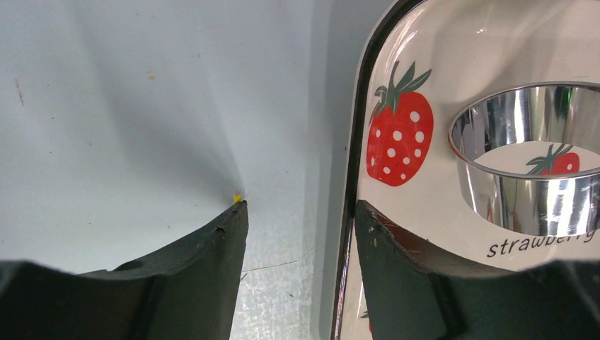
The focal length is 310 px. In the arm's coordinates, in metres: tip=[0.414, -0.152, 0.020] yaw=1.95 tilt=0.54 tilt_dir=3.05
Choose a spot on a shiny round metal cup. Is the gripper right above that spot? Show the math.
Shiny round metal cup: pixel (563, 120)
Where the gripper would land: (293, 199)
Error right in the picture ~ 0.167 m
Error up in the picture ~ 0.033 m
Picture right, in the arm's axes = (cos(yaw), sin(yaw)) = (cos(1.95), sin(1.95)) = (-0.370, 0.929)
Picture up, in the arm's axes = (-sin(yaw), cos(yaw)) = (-0.929, -0.370)
Move = error right * picture right + error up * picture up = 0.167 * (-0.370, 0.929) + 0.033 * (-0.929, -0.370) = (-0.092, 0.143) m
Target = tip + move = (0.414, -0.152) + (-0.092, 0.143) = (0.322, -0.009) m
Length of the move = sqrt((-0.092)**2 + 0.143**2) = 0.170 m
Lined up (within 0.02 m)? 0.170 >= 0.02, so no
